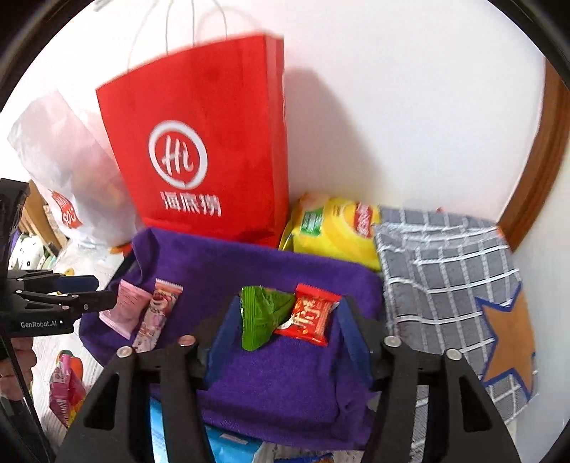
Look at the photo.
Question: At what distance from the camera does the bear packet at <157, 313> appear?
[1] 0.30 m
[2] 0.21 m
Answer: 2

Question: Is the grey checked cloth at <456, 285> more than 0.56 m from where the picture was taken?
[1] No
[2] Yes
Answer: 1

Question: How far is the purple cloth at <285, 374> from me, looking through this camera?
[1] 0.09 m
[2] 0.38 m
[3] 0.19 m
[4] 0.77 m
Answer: 3

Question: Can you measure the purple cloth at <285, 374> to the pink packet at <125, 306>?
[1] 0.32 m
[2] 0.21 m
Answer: 2

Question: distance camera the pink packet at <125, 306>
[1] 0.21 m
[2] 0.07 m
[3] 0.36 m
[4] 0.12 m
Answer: 1

